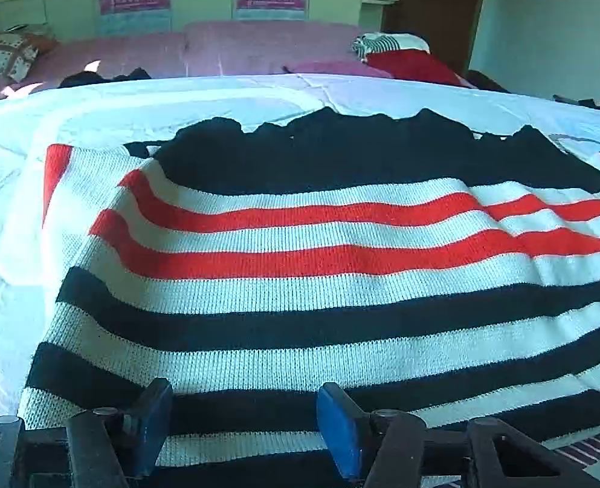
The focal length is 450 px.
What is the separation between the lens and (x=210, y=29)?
164.5 centimetres

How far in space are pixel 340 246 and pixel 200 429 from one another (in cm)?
12.0

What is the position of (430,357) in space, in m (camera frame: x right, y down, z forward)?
(0.057, 0.048, 0.186)

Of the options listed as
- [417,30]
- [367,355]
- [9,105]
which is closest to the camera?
[367,355]

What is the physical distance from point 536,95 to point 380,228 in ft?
10.43

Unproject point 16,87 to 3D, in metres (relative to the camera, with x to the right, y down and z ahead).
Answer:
(-0.901, -0.539, 1.200)

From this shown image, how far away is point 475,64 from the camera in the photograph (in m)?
3.30

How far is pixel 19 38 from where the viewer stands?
1.35 m

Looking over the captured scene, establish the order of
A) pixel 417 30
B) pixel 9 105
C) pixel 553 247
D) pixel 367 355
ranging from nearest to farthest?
1. pixel 367 355
2. pixel 553 247
3. pixel 9 105
4. pixel 417 30

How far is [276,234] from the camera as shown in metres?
0.23

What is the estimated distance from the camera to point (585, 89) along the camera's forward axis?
7.559ft

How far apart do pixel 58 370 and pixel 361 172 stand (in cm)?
22.2

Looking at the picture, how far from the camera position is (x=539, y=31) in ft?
8.46

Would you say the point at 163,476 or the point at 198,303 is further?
the point at 198,303

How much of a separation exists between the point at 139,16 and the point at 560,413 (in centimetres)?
253.7

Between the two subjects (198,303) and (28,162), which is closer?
(198,303)

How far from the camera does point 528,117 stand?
1.651 feet

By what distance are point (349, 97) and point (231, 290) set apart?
0.32m

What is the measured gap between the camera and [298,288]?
206 millimetres

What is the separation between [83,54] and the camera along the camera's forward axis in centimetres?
153.1

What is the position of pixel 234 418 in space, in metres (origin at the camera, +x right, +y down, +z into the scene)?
(-0.022, 0.061, 0.148)

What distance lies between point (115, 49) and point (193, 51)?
40.4 cm
